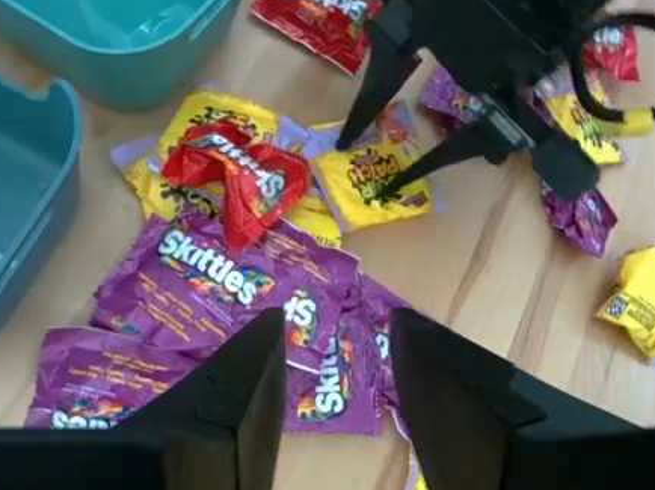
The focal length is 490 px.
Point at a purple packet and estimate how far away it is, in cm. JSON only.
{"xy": [584, 217], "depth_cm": 33.3}
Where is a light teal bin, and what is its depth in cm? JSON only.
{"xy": [126, 29], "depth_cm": 30.0}
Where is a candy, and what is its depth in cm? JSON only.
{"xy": [642, 305], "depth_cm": 31.4}
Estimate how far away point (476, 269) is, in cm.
32.0
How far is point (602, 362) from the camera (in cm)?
32.5
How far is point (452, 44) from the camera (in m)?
0.231
